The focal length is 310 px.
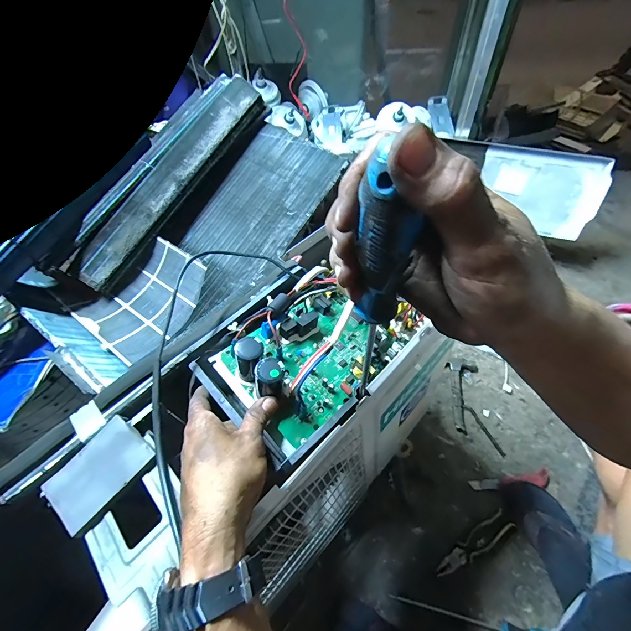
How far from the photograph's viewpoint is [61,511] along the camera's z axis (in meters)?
0.281

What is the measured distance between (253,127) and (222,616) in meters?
0.836

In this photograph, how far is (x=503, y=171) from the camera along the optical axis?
3.432 ft

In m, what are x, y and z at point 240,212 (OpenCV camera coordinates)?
(-0.169, -0.232, 0.696)

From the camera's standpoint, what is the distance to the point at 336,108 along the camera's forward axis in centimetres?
120.7

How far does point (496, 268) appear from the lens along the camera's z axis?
5.06 inches

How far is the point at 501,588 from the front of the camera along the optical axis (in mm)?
614

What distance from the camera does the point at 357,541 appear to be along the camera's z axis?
666 millimetres

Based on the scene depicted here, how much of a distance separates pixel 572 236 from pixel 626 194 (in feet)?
2.919

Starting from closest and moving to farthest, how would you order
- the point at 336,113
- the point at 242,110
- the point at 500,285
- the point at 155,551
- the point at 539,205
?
1. the point at 500,285
2. the point at 155,551
3. the point at 242,110
4. the point at 539,205
5. the point at 336,113

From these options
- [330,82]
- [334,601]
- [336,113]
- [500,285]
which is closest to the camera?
[500,285]

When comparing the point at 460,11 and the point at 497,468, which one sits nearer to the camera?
the point at 497,468

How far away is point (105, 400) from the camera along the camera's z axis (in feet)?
1.177

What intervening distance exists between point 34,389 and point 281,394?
1.516ft

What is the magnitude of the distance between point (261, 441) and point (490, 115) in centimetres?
188.5

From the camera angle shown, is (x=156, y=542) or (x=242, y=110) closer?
(x=156, y=542)

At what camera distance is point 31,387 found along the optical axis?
507mm

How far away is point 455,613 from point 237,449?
657 mm

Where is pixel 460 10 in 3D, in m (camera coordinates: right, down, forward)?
(0.515, -1.083, 1.097)

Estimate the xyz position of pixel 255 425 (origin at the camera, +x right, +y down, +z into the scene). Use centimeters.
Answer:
(-5.7, 10.5, 29.5)

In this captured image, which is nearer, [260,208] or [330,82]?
[260,208]

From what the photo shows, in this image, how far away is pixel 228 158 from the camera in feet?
2.389

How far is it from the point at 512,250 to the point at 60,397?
74.4 cm
